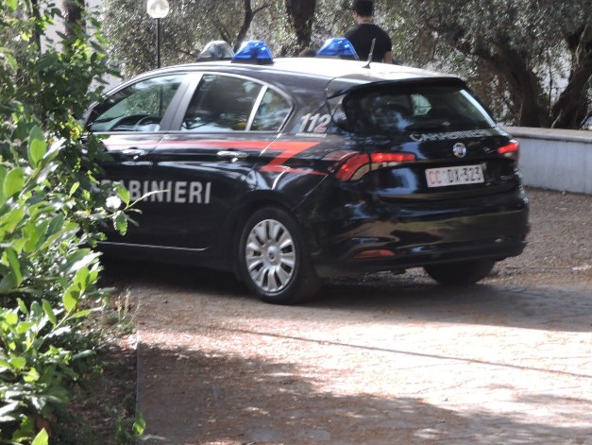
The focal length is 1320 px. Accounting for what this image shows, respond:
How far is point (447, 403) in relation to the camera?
6.16 m

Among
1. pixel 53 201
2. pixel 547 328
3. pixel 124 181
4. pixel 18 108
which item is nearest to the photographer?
pixel 53 201

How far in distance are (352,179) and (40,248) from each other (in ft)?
20.5

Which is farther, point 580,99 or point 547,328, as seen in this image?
point 580,99

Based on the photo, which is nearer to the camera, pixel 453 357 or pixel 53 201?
pixel 53 201

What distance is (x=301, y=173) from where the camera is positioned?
8.74 metres

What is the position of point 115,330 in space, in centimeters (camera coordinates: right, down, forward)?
(-88, 52, 639)

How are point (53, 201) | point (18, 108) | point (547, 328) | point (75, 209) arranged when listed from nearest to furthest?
point (53, 201) < point (18, 108) < point (75, 209) < point (547, 328)

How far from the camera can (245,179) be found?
9.10 meters

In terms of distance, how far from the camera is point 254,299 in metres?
9.37

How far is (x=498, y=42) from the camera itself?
733 inches

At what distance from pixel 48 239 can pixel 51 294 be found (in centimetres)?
297

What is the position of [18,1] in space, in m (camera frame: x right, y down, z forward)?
(-1.01, -0.81, 4.77)

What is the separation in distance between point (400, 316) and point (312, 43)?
15.1 metres

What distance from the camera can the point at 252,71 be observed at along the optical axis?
952cm

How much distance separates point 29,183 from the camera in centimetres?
247

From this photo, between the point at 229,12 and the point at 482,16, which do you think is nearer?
the point at 482,16

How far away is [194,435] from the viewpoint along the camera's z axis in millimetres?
5722

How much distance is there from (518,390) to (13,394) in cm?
386

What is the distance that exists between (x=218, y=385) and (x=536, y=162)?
35.9ft

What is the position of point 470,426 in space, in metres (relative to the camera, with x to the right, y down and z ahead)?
(0.76, 0.88, 5.74)

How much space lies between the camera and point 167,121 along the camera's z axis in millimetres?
9895

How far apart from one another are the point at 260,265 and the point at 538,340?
2.21 m
